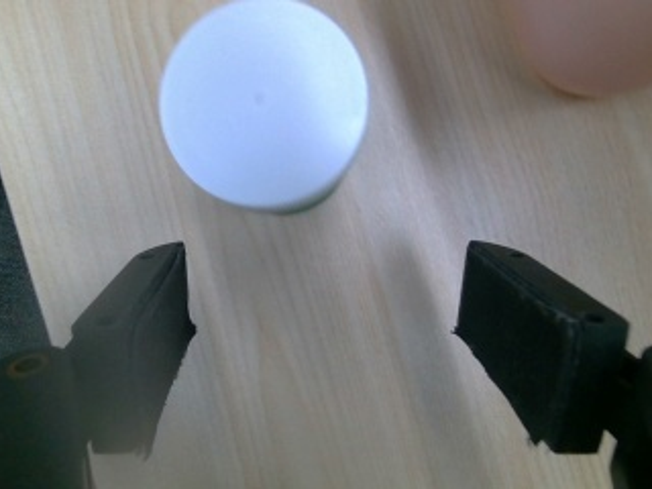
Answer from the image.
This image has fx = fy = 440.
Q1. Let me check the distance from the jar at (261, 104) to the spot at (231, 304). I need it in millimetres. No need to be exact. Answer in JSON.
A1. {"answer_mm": 76}

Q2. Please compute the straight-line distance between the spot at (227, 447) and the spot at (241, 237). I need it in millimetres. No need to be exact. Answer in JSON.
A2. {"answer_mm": 68}

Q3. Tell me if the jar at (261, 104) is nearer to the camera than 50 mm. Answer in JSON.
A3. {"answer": false}

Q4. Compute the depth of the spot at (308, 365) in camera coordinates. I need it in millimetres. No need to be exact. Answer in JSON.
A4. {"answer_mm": 141}

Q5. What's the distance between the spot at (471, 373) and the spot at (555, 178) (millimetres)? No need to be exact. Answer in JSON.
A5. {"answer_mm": 64}

